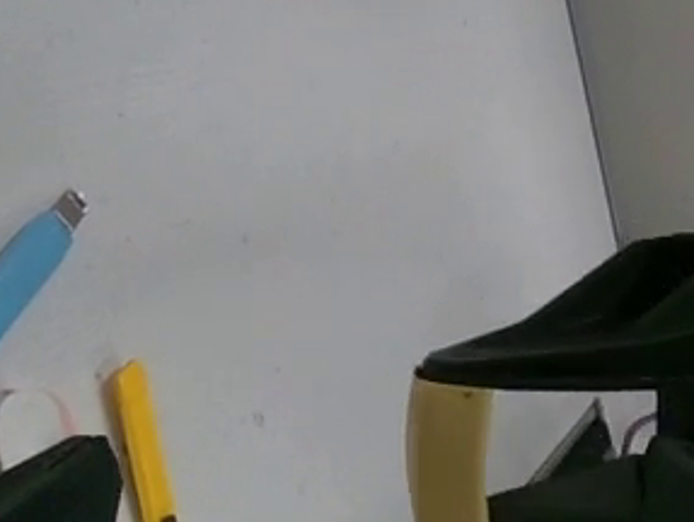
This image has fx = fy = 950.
Depth to the spot at (395, 341), please.
1: 881 millimetres 2: 536 millimetres 3: 326 millimetres
2: 536 millimetres
What's the depth of the spot at (114, 334) in this frame?
1: 1617 millimetres 2: 382 millimetres 3: 786 millimetres 4: 186 millimetres
2: 382 millimetres
What's the depth to the spot at (383, 515)?
1: 815 millimetres 2: 509 millimetres
2: 509 millimetres
The spot at (632, 349) — depth?
1: 170 millimetres 2: 311 millimetres
1: 170 millimetres
